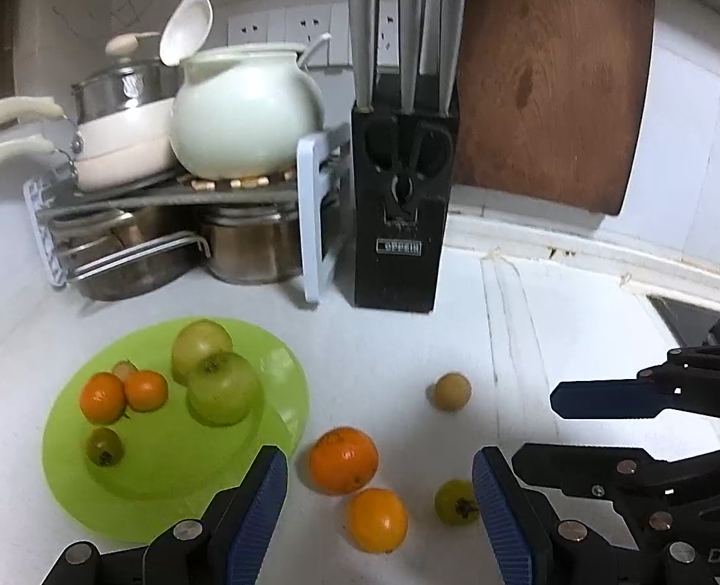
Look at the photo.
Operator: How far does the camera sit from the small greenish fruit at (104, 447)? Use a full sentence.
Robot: In this image, the depth of the small greenish fruit at (104, 447) is roughly 21.3 centimetres.
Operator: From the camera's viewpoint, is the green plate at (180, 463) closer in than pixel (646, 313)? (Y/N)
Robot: Y.
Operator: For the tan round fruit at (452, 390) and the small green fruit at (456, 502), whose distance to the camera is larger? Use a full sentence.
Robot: Between the tan round fruit at (452, 390) and the small green fruit at (456, 502), the more distant from the lens is the tan round fruit.
